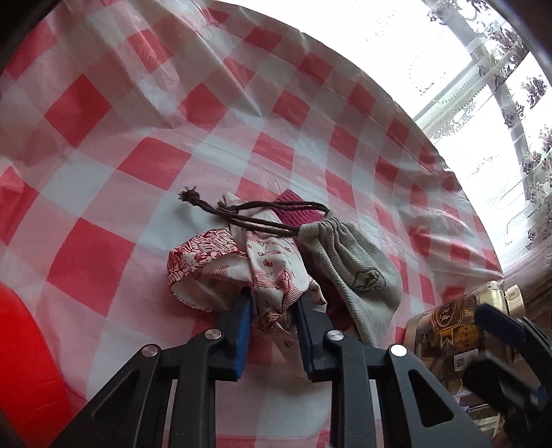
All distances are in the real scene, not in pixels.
Measured point to point, the point at 301,128 and the point at 125,127 are 259 millimetres apart.
In the real scene, the point at 301,206 and the point at 336,338 are separated by 125 millimetres, point to point.
From the viewpoint of this photo, the point at 301,128 is 312 millimetres away.
The point at 307,146 sits 309 millimetres from the camera.
From where the picture was taken, the point at 125,127 is about 156 millimetres away.
The depth at the point at 287,380 is 129 millimetres.
From where the picture was taken, the point at 301,206 is about 181 millimetres away.
